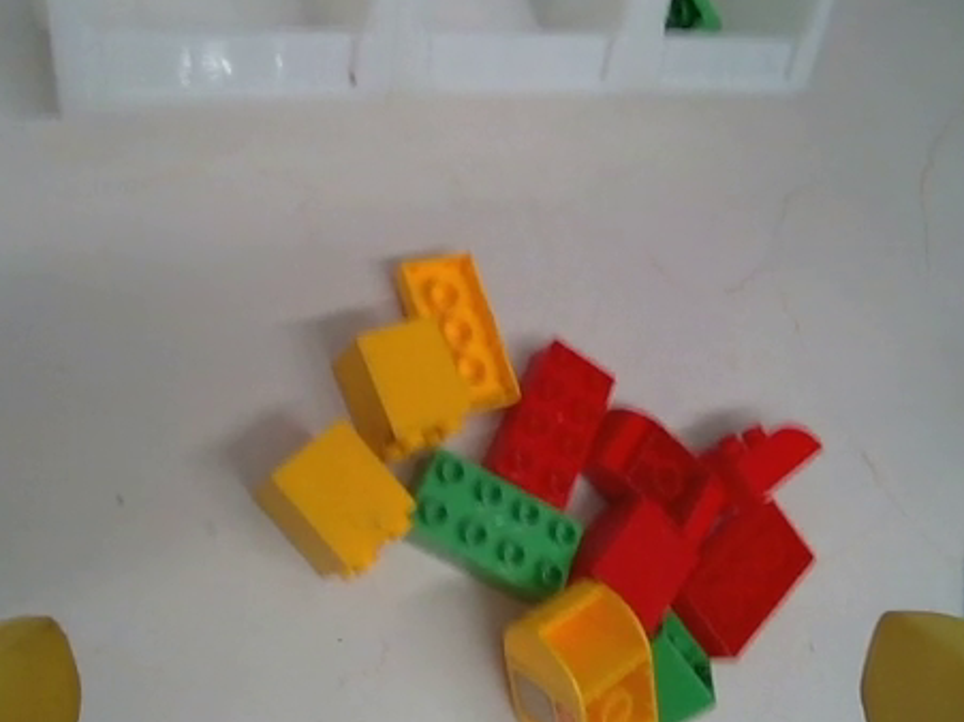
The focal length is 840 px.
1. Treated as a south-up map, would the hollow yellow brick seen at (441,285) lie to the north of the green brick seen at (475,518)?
No
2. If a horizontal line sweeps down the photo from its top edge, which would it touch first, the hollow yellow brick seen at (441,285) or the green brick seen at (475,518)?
The hollow yellow brick
